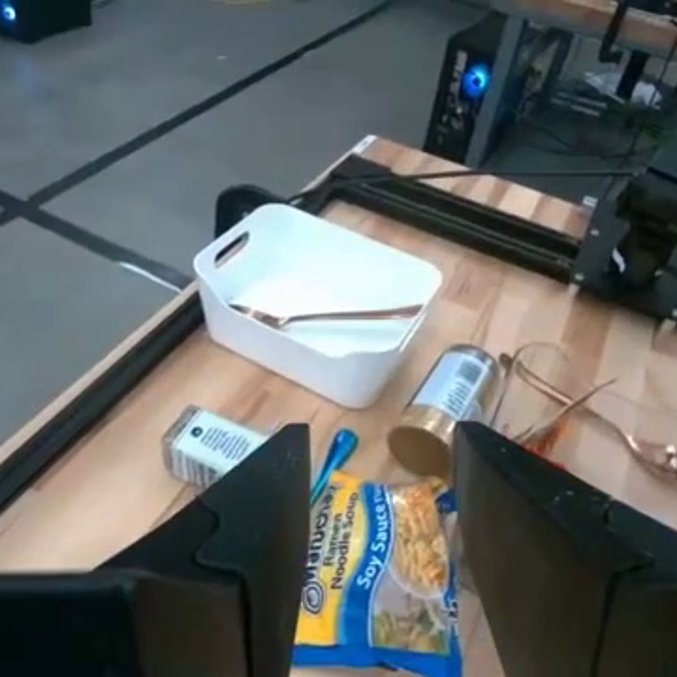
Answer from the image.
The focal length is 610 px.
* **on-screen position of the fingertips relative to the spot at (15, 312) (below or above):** below
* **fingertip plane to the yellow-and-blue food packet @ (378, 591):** 20 cm
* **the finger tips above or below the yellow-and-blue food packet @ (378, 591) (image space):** above
